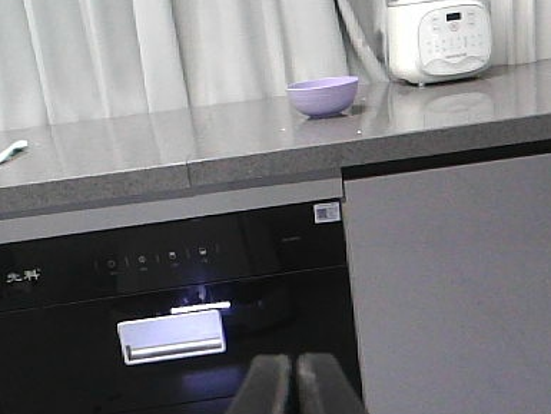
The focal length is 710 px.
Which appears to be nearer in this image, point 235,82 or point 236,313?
point 236,313

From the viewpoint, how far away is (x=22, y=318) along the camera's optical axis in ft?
3.738

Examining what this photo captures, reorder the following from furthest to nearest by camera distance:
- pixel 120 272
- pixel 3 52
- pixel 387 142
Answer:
pixel 3 52 > pixel 120 272 > pixel 387 142

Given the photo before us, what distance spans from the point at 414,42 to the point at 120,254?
2.430 feet

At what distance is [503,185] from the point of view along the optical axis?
3.563 feet

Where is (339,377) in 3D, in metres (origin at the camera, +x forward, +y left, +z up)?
(0.105, -0.010, -0.025)

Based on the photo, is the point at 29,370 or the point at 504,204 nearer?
the point at 504,204

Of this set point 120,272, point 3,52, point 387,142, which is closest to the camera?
point 387,142

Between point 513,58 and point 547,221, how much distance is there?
66.5 centimetres

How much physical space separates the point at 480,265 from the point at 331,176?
280 millimetres

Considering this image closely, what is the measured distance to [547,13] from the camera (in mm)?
1634

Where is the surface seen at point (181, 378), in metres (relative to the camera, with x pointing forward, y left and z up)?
(1.178, 0.155, -0.283)

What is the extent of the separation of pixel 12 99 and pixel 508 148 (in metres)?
1.145

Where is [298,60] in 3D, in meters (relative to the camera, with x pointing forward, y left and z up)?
(1.672, -0.054, 0.339)

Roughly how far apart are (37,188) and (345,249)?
1.543 ft

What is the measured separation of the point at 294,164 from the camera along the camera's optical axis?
1.062 meters

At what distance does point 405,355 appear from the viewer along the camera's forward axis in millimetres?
1171

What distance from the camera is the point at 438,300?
3.746 feet

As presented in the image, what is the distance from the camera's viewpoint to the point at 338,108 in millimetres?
1257

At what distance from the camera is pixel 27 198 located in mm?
1069

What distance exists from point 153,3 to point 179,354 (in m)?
0.828

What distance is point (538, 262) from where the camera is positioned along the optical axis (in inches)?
44.27

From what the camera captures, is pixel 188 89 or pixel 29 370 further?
pixel 188 89
